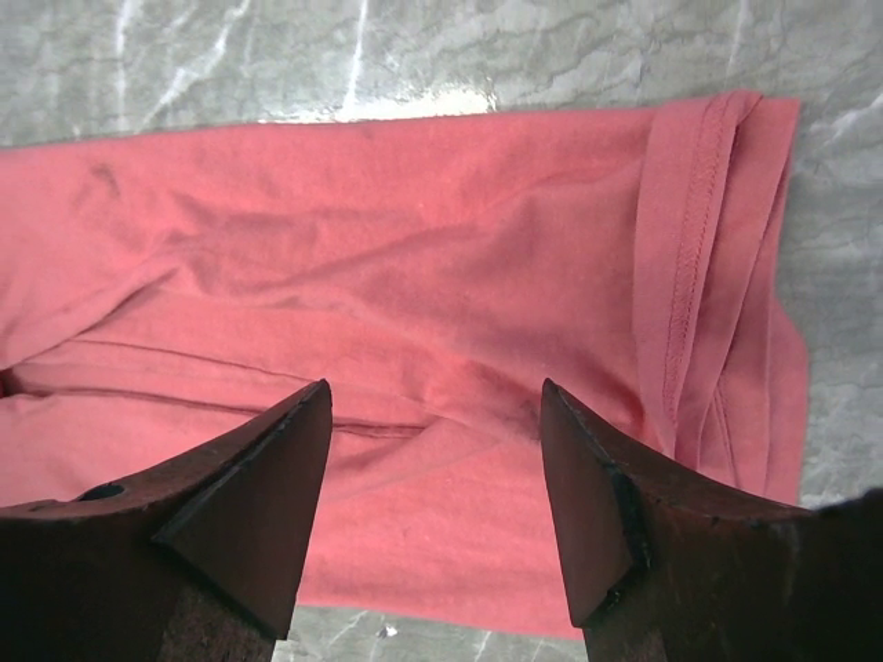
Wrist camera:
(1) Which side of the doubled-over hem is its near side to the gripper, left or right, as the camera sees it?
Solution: left
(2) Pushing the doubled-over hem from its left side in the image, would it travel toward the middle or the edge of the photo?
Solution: the edge
